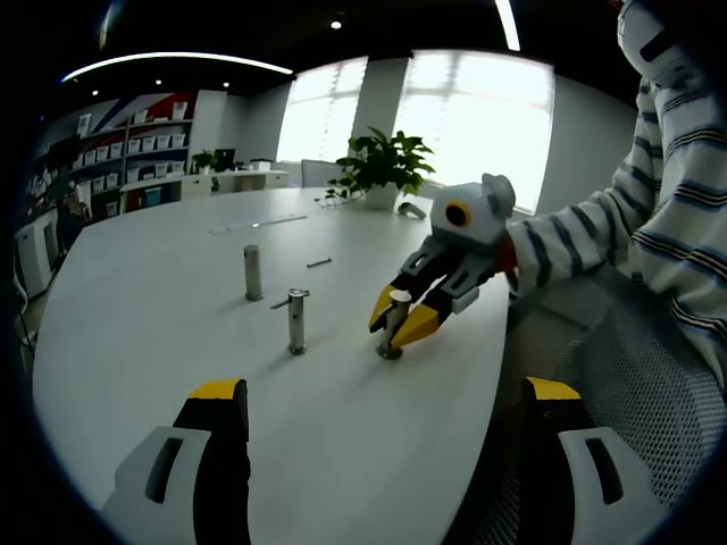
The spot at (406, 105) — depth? In this image, the depth of the spot at (406, 105) is roughly 2410 mm.
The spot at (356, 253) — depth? In this image, the depth of the spot at (356, 253) is roughly 472 mm.
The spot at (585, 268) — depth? In this image, the depth of the spot at (585, 268) is roughly 233 mm.
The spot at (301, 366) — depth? In this image, the depth of the spot at (301, 366) is roughly 197 mm.
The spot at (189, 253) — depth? In this image, the depth of the spot at (189, 253) is roughly 338 mm.
